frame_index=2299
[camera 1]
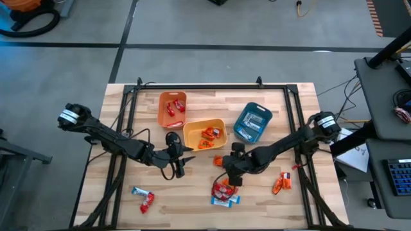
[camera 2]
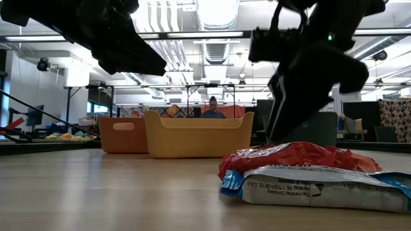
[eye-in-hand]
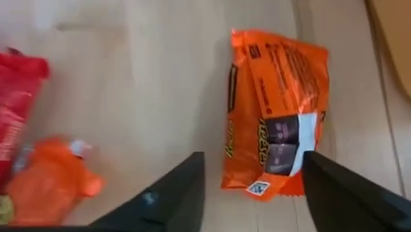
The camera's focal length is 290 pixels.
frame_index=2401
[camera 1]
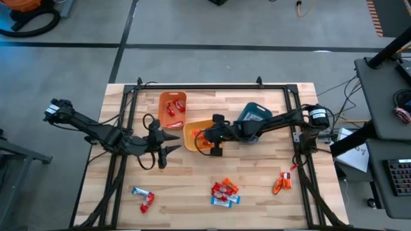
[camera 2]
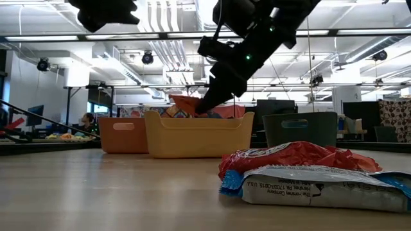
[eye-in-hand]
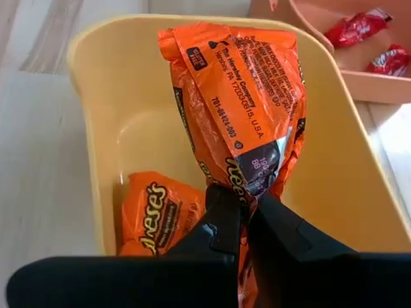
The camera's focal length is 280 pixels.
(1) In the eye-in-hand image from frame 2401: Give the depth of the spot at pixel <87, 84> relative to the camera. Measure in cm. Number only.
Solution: 14.1
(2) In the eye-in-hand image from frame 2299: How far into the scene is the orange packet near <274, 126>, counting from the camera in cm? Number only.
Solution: 12.4
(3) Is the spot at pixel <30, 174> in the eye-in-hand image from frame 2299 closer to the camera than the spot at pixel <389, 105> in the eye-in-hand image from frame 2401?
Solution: yes
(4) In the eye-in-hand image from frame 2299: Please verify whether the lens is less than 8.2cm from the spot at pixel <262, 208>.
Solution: no
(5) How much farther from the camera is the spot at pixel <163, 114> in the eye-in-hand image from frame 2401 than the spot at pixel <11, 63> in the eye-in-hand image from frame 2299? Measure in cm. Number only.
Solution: 7.4
